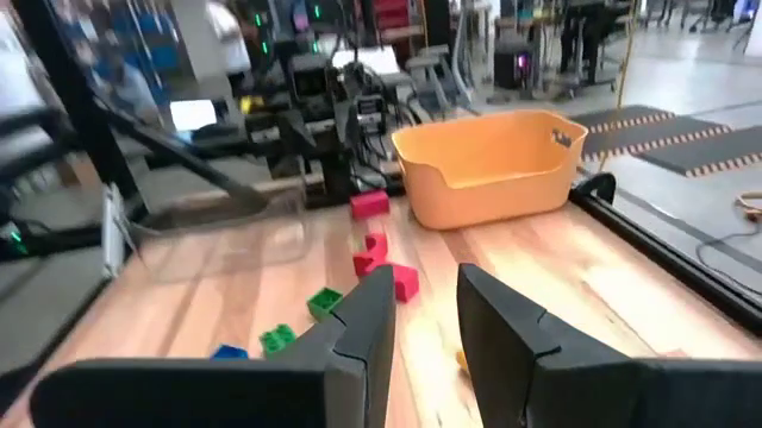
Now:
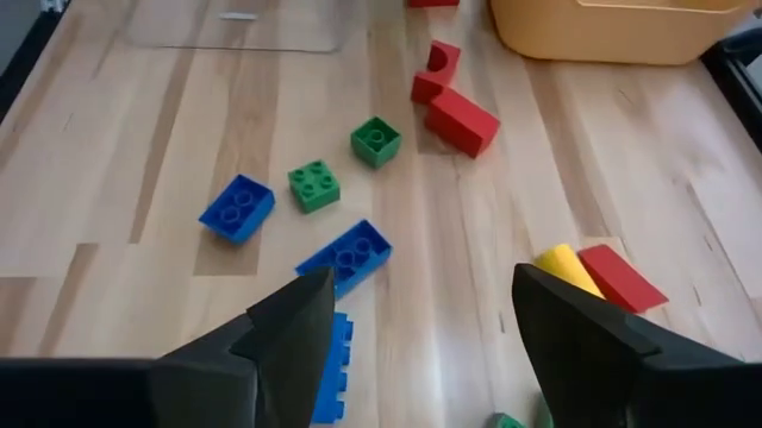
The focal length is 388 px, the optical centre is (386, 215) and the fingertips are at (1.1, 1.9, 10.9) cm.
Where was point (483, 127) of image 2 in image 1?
[405, 276]
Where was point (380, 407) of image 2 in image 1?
out of view
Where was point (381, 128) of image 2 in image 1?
[329, 294]
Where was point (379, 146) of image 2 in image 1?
[327, 306]
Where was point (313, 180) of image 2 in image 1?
[278, 337]
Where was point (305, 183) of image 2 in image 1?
[271, 340]
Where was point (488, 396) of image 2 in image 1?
out of view
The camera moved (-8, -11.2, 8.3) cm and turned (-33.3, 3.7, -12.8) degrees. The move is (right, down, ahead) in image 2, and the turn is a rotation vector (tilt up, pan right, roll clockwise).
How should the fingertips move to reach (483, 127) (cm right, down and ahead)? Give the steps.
In image 1: (405, 276)
Lens distortion: small
With the camera's turn undone = (405, 276) rotated by (33.3, -3.7, 12.8) degrees = (392, 41)
Shift in x = 392 - 483 = -91 px
Pixels from centre = 392 - 386 = 6 px
Depth = (focal length × move right - pixels from centre × move ahead) / shift = (388 × (-8) - 6 × 8.3) / (-91) = (-3104 - 49.8) / (-91) = -3153.8 / (-91) = 34.7 cm
Right of the camera = (x - centre x) × depth / focal length = (483 - 386) × 34.7 / 388 = 8.7 cm
Down from the camera = (y - centre y) × depth / focal length = (127 - 215) × 34.7 / 388 = -7.9 cm
Offset = (right, down, depth) - fingertips = (8.7, -7.9, 34.7) - (1.1, 1.9, 10.9) = (7.6, -9.8, 23.8) cm
Is that point where the fingertips would close? no
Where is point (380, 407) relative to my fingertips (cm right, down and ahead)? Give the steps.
In image 1: out of view, so can't triangulate
Depth by eye ≈ 25.2 cm
Right of the camera = (x - centre x) × depth / focal length = (380 - 386) × 25.2 / 388 = -0.4 cm
Down from the camera = (y - centre y) × depth / focal length = (407 - 215) × 25.2 / 388 = 12.5 cm
Offset = (right, down, depth) - fingertips = (-0.4, 12.5, 25.2) - (1.1, 1.9, 10.9) = (-1.5, 10.6, 14.3) cm
Is that point where the fingertips would close? no
